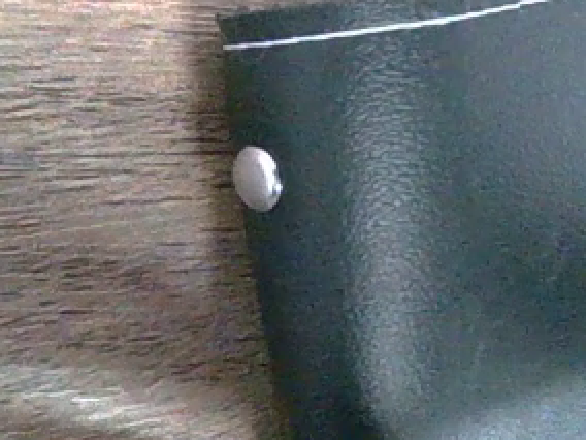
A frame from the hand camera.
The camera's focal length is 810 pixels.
Question: How far is the card holder at column 483, row 224 from where the picture was taken? A rough figure will do.
Answer: approx. 4 in

Question: Depth to the spot at column 440, row 145, please. A rough figure will do.
Answer: approx. 4 in

Question: I want to know how far the spot at column 145, row 432 is from the camera. A rough figure will do.
Answer: approx. 3 in

Question: What's the z-distance of the spot at column 25, row 32 from the camera? A rough figure will do.
Answer: approx. 3 in

Question: Check whether the distance from the camera to the spot at column 155, row 112 is below 2 in.
Answer: no

